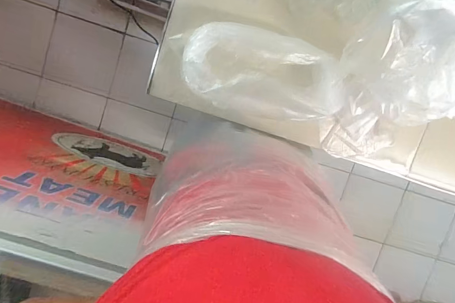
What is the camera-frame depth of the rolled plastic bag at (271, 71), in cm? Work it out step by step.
Edge pixels: (181, 57), (341, 89)
True size across the view: about 31.4 cm
Apparent size = sqrt((341 - 181)^2 + (89 - 57)^2) = 163 px
Focal length: about 310 px
Depth = focal length * true size / apparent size = 310 * 31.4 / 163 = 59.7 cm
